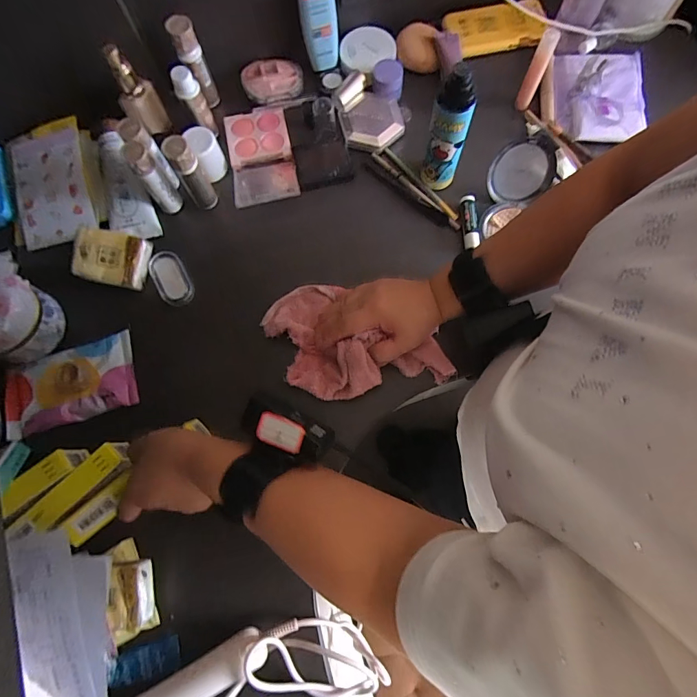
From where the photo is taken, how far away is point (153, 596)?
1.196 ft

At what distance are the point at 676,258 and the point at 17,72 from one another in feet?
2.415

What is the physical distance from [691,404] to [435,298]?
0.272 m

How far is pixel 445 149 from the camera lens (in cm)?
44.1

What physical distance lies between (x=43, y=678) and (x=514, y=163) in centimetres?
68.3

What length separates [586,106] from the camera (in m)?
0.517

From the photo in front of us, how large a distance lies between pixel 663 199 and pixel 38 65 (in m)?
0.688

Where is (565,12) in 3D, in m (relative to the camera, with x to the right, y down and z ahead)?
(0.278, -0.424, 0.535)

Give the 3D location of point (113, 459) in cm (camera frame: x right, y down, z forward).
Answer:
(-23.1, 11.2, 38.6)

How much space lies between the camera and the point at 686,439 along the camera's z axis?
0.141 m

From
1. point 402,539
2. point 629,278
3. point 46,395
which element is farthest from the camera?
point 46,395

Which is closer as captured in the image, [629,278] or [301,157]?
[629,278]

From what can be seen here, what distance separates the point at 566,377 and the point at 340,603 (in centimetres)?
19.5

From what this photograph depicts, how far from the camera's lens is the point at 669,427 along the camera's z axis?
0.149 meters

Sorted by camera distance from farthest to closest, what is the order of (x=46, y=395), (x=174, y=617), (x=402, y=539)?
1. (x=46, y=395)
2. (x=174, y=617)
3. (x=402, y=539)

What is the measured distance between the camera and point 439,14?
57.1 centimetres

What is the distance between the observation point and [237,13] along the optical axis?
19.20 inches

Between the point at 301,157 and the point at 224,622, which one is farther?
the point at 301,157

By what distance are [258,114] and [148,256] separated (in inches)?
8.94

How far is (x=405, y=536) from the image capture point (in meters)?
0.239

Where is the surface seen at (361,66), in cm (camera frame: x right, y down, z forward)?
(1.8, -35.8, 54.2)

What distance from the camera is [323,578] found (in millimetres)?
246

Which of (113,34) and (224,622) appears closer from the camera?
(224,622)
